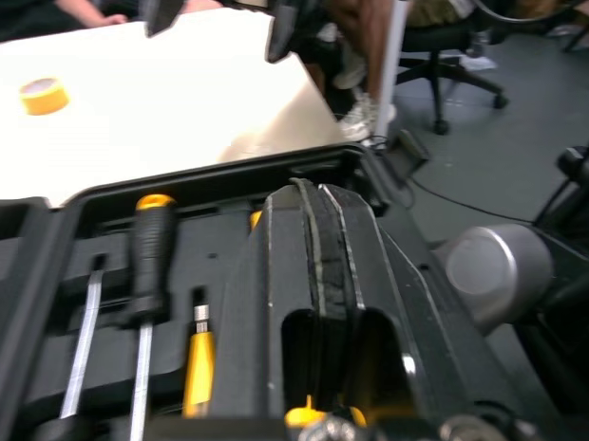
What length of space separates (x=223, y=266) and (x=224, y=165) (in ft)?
0.21

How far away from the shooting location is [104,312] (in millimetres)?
186

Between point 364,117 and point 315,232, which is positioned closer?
point 315,232

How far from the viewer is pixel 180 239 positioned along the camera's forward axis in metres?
0.21

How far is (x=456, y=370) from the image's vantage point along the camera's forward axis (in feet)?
0.19

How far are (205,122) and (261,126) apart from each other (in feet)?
0.20

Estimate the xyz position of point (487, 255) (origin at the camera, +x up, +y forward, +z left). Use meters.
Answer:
(-0.033, 0.348, -0.181)

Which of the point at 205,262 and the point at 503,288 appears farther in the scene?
the point at 503,288

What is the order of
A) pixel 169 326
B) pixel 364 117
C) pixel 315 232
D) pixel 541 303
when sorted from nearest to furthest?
pixel 315 232
pixel 169 326
pixel 541 303
pixel 364 117

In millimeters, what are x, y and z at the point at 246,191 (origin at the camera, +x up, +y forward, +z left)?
(18, 232, 30)

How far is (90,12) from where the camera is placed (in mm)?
950

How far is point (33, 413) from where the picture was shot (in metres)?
0.15

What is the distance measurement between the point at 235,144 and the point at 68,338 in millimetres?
220

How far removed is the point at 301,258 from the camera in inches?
2.48

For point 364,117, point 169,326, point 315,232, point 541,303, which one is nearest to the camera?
point 315,232

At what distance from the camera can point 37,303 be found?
0.18 meters

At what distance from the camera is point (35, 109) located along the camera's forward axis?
40.6 centimetres

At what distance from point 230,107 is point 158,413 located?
0.32 meters

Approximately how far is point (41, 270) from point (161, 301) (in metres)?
0.07

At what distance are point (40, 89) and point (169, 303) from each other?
0.37 meters

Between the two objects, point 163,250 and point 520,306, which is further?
point 520,306

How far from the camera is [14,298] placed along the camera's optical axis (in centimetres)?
17.9

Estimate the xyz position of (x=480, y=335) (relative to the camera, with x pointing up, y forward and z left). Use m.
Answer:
(-0.044, 0.142, -0.071)
